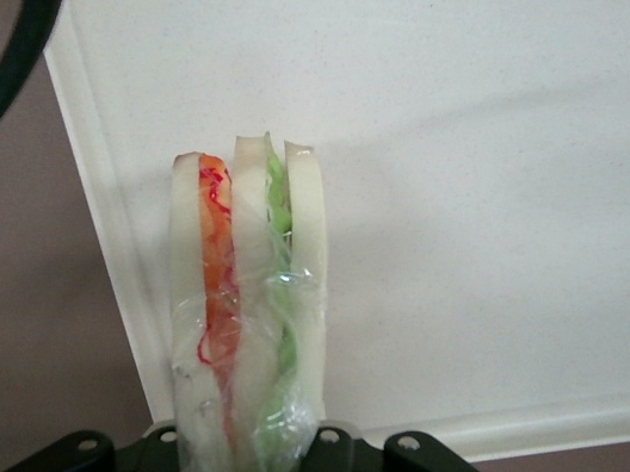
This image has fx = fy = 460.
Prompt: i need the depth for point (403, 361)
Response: 222 millimeters.

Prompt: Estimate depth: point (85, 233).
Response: 213 millimeters.

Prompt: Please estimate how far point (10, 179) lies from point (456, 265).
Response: 209 millimeters.

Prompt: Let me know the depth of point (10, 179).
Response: 208 millimeters.

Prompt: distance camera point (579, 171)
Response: 204 millimeters.

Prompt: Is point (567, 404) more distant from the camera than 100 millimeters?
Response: Yes.

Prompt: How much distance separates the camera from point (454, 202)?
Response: 207 millimeters.

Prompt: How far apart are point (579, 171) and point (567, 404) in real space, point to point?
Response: 113 millimeters.

